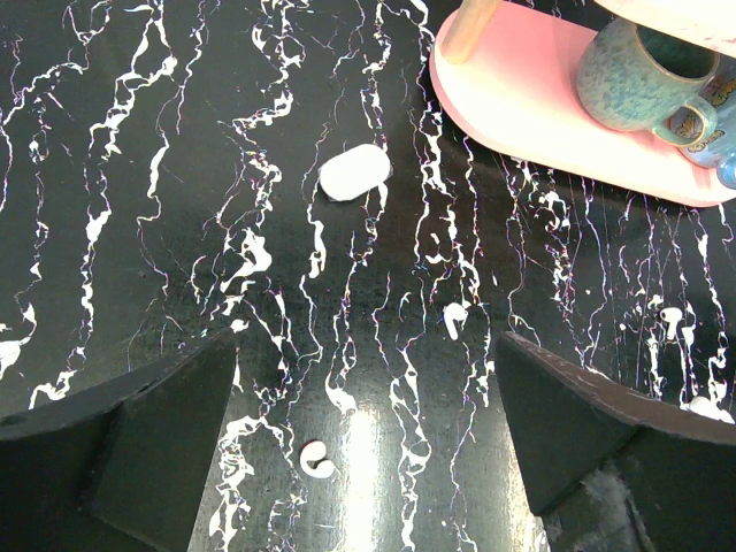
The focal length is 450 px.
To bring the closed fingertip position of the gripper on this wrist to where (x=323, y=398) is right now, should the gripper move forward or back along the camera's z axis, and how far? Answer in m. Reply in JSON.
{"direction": "forward", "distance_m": 0.213}

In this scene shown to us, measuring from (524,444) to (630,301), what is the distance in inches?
15.85

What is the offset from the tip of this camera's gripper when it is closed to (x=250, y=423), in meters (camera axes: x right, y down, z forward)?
(-0.090, 0.092, 0.196)

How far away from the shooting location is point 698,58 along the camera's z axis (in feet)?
1.359

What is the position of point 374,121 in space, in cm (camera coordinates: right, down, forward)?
(0.5, -15.5, 43.8)

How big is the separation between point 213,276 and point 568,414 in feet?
1.055

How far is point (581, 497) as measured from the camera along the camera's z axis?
0.090m

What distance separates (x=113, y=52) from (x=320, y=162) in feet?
0.676

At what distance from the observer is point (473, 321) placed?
409mm

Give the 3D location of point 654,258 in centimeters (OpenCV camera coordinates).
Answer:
(30.5, -2.4, 47.5)

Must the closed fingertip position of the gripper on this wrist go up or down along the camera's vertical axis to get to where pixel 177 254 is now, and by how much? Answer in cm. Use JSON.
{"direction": "up", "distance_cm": 4.0}

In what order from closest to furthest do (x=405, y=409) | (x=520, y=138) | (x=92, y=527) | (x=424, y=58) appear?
1. (x=92, y=527)
2. (x=405, y=409)
3. (x=520, y=138)
4. (x=424, y=58)

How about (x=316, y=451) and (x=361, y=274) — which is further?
(x=361, y=274)

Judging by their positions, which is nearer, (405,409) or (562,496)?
(562,496)

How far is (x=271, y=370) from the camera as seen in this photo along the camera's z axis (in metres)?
0.359

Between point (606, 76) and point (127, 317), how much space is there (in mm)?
470

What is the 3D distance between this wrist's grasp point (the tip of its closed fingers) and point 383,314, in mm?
243

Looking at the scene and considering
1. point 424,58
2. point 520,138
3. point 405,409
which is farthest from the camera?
point 424,58

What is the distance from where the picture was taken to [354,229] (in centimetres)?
40.5

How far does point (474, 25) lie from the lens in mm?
397

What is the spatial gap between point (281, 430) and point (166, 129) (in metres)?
0.274

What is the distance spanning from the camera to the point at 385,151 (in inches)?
17.02

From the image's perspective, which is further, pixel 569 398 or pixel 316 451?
pixel 316 451

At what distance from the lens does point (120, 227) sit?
1.178ft

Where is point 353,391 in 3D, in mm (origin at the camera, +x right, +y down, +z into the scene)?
(-13, 92, 369)

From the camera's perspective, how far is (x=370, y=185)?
40.6cm

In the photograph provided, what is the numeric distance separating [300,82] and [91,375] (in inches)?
12.32
